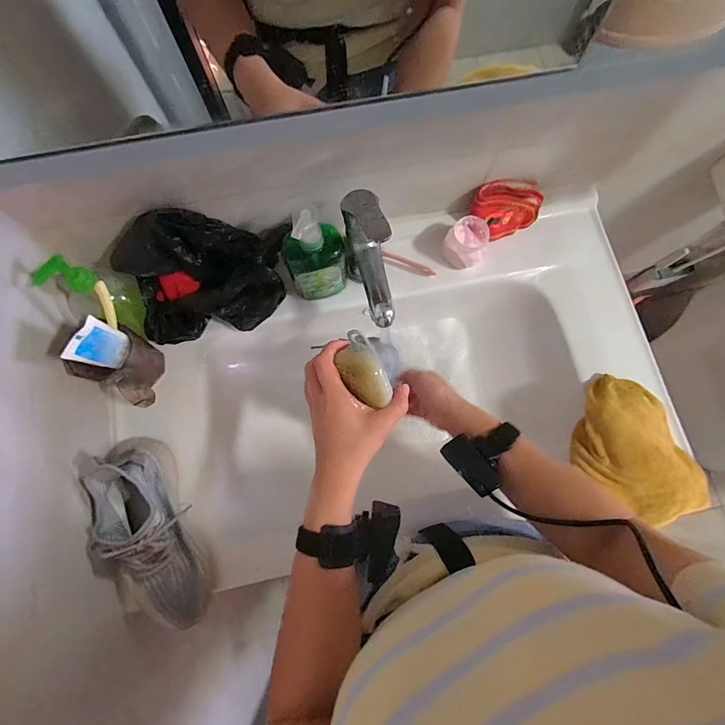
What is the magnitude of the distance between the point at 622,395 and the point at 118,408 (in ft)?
2.354

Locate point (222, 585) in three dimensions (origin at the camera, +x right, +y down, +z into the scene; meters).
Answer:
(-0.183, 0.292, 0.477)

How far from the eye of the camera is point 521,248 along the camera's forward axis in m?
0.599

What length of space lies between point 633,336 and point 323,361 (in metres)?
0.494

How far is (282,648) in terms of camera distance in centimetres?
31.3

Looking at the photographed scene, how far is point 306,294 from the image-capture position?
1.795 ft

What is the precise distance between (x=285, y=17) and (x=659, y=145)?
576 mm

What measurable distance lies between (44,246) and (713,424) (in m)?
1.704

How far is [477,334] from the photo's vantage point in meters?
0.629

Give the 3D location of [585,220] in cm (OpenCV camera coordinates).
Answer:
(36.0, -22.9, 58.6)

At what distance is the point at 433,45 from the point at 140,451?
2.284 feet

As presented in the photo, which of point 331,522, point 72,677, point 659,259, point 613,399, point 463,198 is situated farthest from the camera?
point 659,259

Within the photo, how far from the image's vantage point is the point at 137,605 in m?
0.450

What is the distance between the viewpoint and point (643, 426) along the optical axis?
0.485 metres

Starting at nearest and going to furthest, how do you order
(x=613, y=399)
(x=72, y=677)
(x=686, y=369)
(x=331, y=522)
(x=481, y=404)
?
(x=331, y=522)
(x=72, y=677)
(x=613, y=399)
(x=481, y=404)
(x=686, y=369)

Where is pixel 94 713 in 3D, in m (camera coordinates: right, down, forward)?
(-0.299, 0.393, 0.406)

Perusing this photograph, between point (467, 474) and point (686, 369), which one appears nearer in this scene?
point (467, 474)

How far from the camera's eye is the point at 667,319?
1.117m

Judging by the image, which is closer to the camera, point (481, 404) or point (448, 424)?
point (448, 424)

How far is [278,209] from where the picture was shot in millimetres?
506

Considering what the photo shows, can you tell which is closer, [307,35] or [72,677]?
[72,677]

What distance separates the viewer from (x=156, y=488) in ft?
1.525

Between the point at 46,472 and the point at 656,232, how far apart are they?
1350mm
